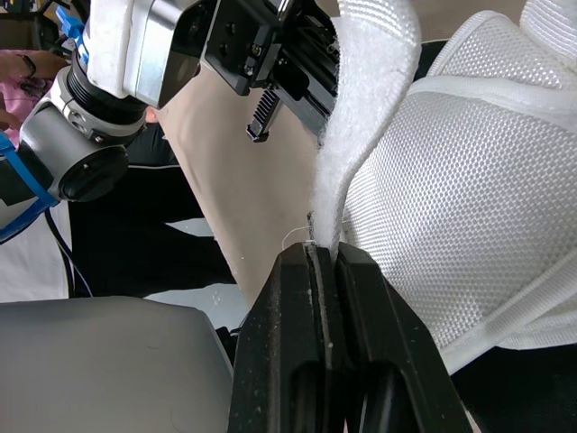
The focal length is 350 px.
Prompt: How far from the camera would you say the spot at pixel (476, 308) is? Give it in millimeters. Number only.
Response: 106

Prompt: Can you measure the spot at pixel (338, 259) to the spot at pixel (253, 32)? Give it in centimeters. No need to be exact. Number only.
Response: 13

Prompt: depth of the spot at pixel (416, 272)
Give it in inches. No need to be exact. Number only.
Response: 5

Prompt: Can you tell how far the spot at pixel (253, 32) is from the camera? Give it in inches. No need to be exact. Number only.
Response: 6

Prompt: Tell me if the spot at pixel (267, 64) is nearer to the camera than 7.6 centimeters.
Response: no

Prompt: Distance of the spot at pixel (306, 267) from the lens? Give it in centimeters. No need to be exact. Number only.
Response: 7

